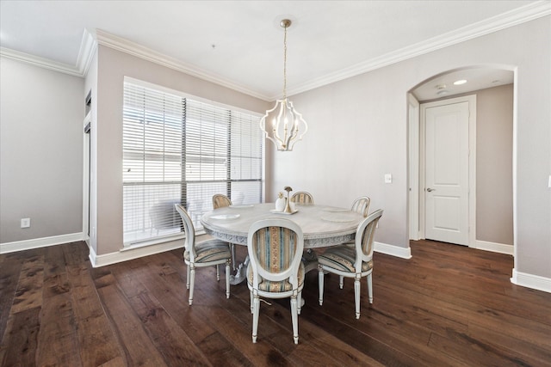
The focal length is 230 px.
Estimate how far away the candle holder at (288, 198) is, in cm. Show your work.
Opposite edges: (288, 186), (289, 214)
True span ≈ 30.8 cm
Span in pixels = sqrt((289 - 288)^2 + (214 - 186)^2) = 28 px
Depth = focal length * true span / span in pixels = 230 * 30.8 / 28 = 253.0 cm
